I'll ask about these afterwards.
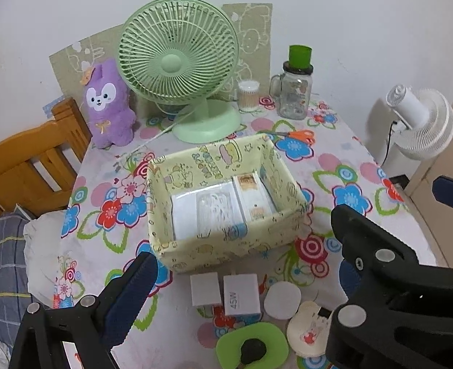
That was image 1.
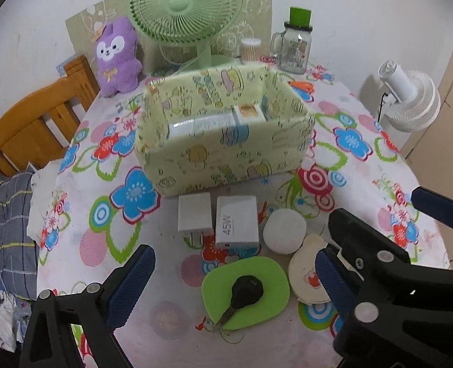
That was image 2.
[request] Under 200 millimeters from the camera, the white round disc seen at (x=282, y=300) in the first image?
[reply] nope
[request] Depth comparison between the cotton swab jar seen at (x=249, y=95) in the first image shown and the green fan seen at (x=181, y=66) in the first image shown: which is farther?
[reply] the cotton swab jar
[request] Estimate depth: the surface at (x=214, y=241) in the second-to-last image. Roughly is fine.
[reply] approximately 246 millimeters
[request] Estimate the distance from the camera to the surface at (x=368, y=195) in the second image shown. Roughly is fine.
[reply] approximately 243 millimeters
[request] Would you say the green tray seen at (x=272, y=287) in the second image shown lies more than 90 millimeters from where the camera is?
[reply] yep
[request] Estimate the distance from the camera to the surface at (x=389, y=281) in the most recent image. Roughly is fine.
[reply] approximately 42 millimeters
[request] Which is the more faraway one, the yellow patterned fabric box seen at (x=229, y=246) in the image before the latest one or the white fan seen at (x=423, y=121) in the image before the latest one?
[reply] the white fan
